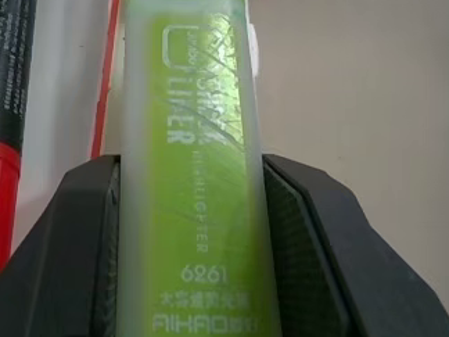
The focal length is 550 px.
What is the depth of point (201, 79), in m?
0.10
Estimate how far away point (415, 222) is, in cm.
13.3
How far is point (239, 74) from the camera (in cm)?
10.0
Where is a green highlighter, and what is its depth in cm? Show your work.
Pixel: (198, 150)
Endpoints: (122, 147), (257, 151)
Apparent size = √((257 - 122)² + (151 - 147)²) = 135 px
Actual size ≈ 2.3 cm
Depth = focal length × actual size / apparent size = 550 × 2.3 / 135 = 9.4 cm
